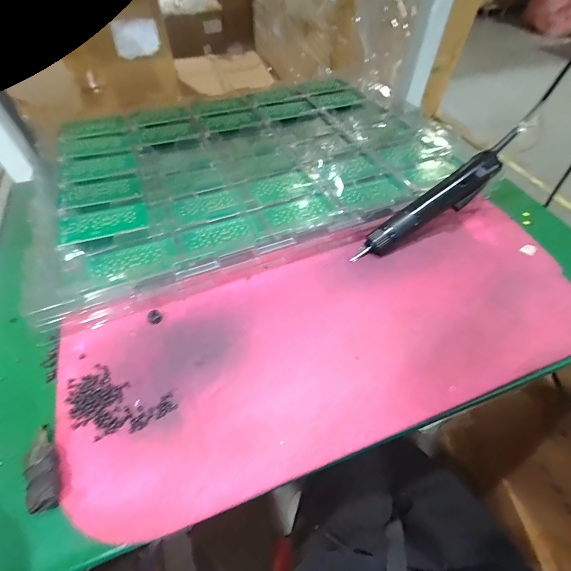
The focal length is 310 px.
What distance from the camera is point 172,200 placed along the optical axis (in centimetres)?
45.4

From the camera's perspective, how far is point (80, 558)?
0.824ft

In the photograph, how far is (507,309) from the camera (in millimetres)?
381

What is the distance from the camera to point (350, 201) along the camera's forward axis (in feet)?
1.504

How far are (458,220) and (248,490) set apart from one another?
44.0cm

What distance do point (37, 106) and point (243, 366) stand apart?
0.987m

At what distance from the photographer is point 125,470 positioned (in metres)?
0.278

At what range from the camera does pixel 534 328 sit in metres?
0.365

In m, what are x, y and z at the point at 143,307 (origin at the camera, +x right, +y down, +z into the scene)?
(-0.169, 0.026, 0.373)

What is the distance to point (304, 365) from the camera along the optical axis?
1.126 feet

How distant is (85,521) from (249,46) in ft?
8.240

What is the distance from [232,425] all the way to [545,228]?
0.509 metres

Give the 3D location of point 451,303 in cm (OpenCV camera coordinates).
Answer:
(20.6, 2.2, 39.0)

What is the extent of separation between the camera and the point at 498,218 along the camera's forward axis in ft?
1.498

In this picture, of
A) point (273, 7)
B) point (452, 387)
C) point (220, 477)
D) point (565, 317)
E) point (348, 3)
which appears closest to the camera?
point (220, 477)

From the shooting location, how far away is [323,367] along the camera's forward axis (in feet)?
1.120

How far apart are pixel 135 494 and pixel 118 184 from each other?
1.296 feet

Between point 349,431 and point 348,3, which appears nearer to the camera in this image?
point 349,431

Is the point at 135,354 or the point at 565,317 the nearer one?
the point at 135,354

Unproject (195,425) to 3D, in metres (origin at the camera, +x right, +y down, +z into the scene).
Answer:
(-0.086, 0.134, 0.301)

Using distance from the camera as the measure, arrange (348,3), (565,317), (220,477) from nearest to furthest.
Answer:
(220,477), (565,317), (348,3)

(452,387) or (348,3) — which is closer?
(452,387)

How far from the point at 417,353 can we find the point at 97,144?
577 mm
